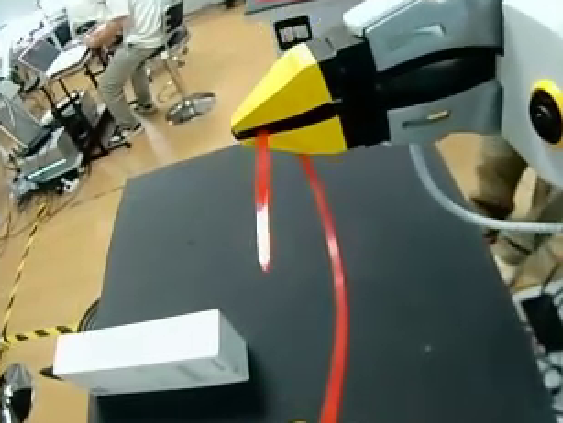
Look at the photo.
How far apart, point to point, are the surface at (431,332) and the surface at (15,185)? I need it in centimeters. 309.2 cm
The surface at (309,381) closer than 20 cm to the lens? nope
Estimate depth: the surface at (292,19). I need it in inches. 62.1 in
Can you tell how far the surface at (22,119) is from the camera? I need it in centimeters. 237.0 cm
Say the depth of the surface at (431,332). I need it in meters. 0.485 m
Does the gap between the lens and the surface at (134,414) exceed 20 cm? yep
